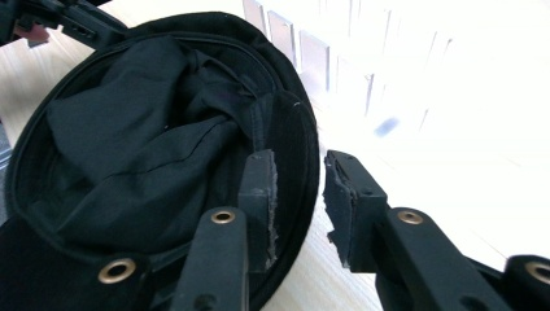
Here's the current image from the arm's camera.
Question: How distant is the point located at (130, 143) from the point located at (305, 56)? Answer in a sentence.
Answer: The 3D distance between the point located at (305, 56) and the point located at (130, 143) comes to 137 mm.

Question: distance from camera to the point located at (130, 143)? Answer in a sentence.
Answer: The camera sees the point located at (130, 143) at a depth of 172 mm.

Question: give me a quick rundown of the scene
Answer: A dark gripper is reaching in from the bottom edge over a light wood-grain surface. A rounded black fabric item with a raised edge and crumpled material inside sits on the left. The upper right is very bright and washed out, with some pale slat-like shapes.

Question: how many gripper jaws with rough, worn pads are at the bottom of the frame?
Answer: There are two.

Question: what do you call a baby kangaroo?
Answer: a joey

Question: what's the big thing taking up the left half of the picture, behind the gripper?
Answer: a rounded black fabric item

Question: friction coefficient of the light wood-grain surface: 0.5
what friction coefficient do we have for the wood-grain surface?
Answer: It's 0.5.

